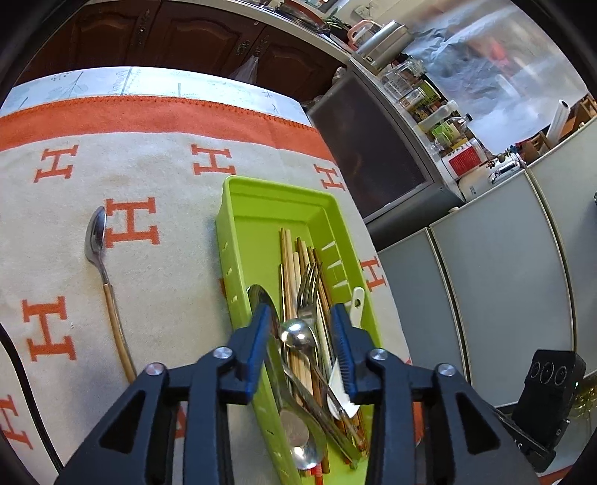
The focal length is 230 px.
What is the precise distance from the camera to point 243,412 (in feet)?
0.459

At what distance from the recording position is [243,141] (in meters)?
0.251

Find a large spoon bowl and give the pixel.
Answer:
(261, 299)

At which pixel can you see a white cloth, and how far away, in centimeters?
(157, 179), 17.1 centimeters

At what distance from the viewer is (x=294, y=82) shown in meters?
0.729

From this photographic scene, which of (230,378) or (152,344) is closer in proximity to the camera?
(230,378)

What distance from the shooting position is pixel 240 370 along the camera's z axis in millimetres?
70

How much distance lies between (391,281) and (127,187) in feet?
2.124

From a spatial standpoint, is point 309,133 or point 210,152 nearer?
point 210,152

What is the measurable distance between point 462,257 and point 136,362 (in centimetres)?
62.9

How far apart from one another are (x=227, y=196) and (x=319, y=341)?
0.138 metres

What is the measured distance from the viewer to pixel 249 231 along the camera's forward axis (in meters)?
0.205

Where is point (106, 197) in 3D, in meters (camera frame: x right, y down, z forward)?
(-0.157, -0.047, 0.137)

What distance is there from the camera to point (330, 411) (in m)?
0.158

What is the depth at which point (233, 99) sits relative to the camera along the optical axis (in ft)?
0.933

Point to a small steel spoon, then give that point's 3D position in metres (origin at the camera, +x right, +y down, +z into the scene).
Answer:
(299,334), at (0.002, 0.064, 0.174)

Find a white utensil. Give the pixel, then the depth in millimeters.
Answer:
[356,302], 196 millimeters

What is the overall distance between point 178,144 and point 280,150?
13.5 centimetres

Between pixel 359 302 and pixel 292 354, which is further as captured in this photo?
pixel 359 302

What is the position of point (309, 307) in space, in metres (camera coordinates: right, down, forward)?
(0.011, 0.047, 0.196)

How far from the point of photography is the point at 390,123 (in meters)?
0.577
